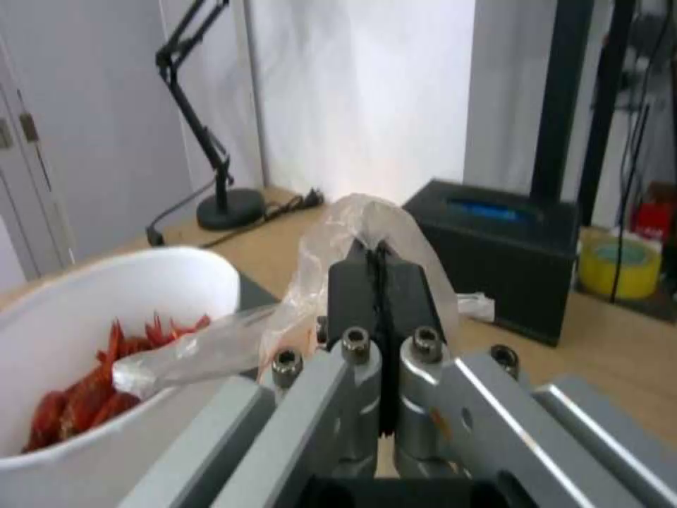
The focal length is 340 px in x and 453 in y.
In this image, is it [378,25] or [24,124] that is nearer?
[378,25]

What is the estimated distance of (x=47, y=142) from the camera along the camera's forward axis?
0.807m

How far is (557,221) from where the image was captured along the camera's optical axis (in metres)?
0.411

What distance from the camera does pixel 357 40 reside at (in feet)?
1.963

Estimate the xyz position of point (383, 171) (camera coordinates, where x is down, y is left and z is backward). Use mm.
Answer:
(-107, -80, -630)

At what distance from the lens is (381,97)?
591 millimetres

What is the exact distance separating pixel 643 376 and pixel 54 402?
592mm

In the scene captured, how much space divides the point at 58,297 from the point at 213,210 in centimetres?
37.8

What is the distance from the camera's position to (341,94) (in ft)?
2.154

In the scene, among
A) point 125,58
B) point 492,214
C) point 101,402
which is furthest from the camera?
point 125,58

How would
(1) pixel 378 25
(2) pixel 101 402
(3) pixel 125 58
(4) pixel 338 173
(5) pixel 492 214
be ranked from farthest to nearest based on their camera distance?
(3) pixel 125 58 → (4) pixel 338 173 → (1) pixel 378 25 → (5) pixel 492 214 → (2) pixel 101 402

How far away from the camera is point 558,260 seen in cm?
36.1

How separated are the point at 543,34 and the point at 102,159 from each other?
105.9cm

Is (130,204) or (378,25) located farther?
(130,204)

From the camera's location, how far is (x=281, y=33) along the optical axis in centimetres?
73.8

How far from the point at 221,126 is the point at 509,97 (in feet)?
2.300

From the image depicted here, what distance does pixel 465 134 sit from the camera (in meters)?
0.527

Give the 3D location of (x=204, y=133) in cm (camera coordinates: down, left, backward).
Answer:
(-18.5, 29.1, -73.5)

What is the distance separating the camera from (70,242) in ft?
2.806

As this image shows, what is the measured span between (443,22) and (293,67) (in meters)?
0.359

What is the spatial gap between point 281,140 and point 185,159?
455 mm

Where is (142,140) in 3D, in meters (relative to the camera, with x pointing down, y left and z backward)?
(-0.234, 0.571, -0.991)

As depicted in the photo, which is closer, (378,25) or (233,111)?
(378,25)
